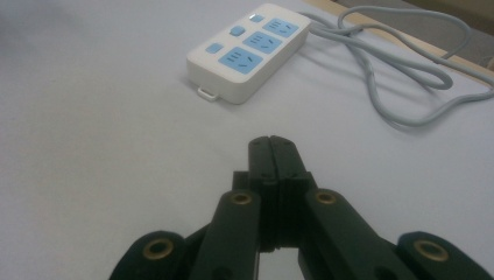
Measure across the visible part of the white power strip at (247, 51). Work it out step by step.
Real size: about 7.5 cm
Edges: (226, 29), (271, 75)
Size in pixels = sqrt((271 - 226)^2 + (75 - 29)^2) = 64 px
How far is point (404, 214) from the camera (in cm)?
19.9
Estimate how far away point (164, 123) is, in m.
0.232
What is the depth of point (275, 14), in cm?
31.7
